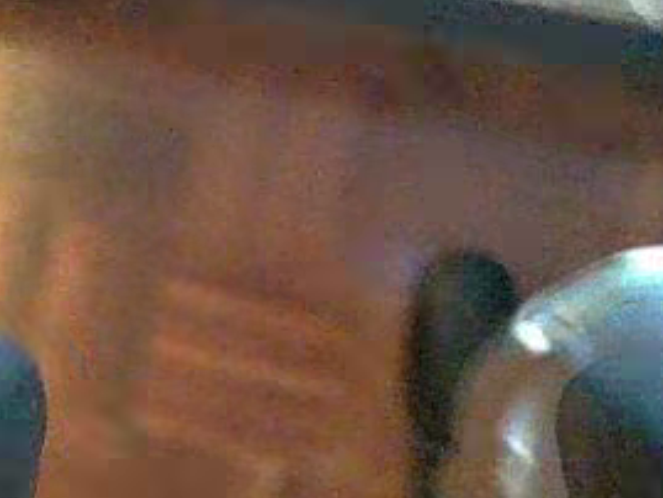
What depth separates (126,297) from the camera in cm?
68.7

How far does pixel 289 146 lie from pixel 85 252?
0.514 feet

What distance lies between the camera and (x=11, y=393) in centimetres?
8.8

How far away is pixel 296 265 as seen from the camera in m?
0.682

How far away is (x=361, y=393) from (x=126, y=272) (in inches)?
7.12

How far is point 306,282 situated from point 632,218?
218 mm

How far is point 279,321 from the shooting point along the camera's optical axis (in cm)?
68.2

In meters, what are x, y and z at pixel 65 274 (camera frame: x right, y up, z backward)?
(-0.183, -0.018, -0.676)

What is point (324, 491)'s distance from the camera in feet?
2.234

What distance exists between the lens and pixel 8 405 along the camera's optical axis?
0.284 feet

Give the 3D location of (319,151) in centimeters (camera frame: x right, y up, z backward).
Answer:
(-1.0, 6.4, -68.0)

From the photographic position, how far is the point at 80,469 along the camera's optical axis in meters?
0.689

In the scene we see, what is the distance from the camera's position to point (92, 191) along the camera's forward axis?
0.679 meters

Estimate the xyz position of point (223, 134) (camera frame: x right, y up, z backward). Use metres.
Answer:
(-0.074, 0.077, -0.682)

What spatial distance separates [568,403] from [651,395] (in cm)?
1.7

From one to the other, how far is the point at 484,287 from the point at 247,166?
176mm

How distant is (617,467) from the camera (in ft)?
0.312
